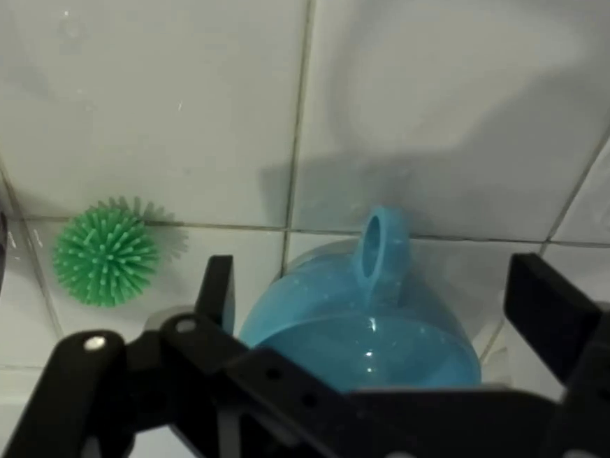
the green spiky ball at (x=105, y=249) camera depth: 19 cm.
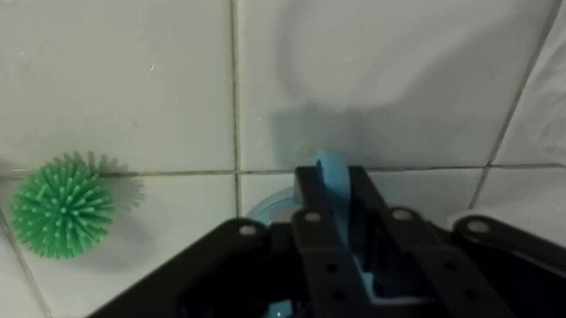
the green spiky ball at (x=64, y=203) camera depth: 18 cm.
